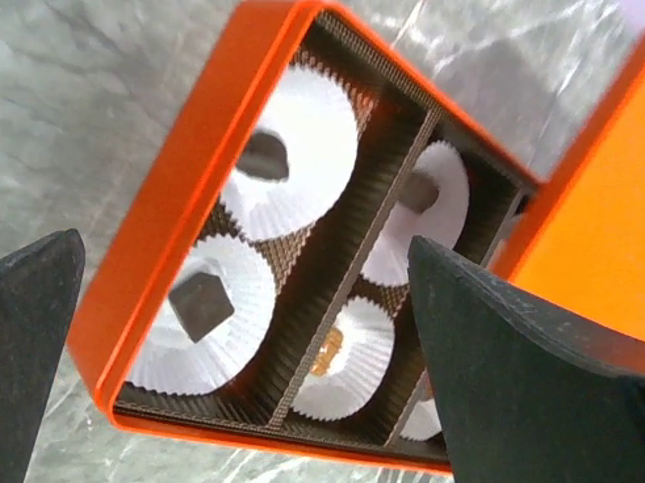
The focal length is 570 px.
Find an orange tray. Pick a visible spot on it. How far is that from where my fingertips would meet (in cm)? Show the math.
Where the fingertips would meet: at (243, 246), depth ≈ 14.9 cm
Orange tray: at (281, 32), depth ≈ 22.8 cm
Ahead = object depth - fingertip depth = 22.8 - 14.9 = 7.9 cm
Right of the fingertips ≈ 1.2 cm
Down from the fingertips ≈ -7.7 cm
Distance = √(ahead² + right² + down²) = √(7.9² + 1.2² + (-7.7)²) = 11.1 cm
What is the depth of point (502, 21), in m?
0.38
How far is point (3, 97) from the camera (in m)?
0.23
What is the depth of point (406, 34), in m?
0.34
